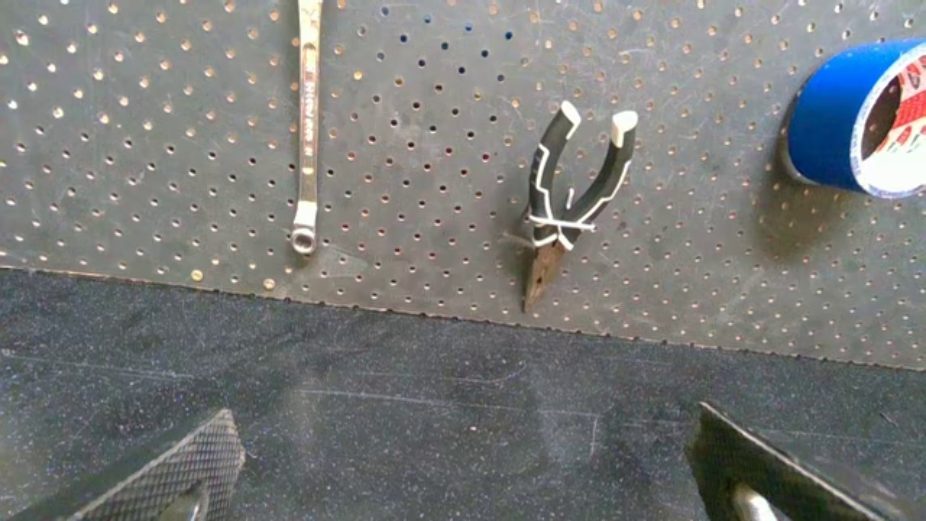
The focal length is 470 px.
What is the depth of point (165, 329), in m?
0.310
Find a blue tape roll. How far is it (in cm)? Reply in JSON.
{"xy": [861, 117], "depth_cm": 28.4}
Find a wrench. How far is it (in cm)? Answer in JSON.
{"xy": [306, 123], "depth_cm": 30.3}
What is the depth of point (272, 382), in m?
0.288
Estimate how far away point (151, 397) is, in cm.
26.4
